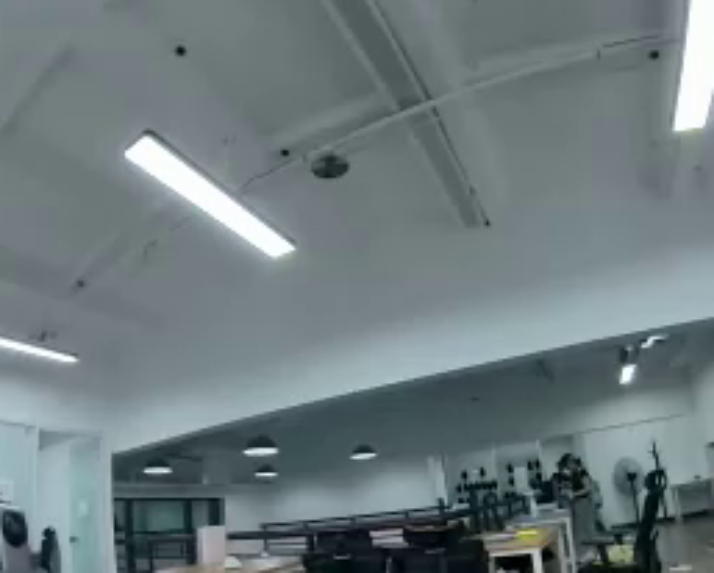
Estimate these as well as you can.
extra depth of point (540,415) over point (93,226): 0.78 meters
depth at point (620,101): 2.50 meters
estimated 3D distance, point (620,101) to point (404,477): 4.10 meters
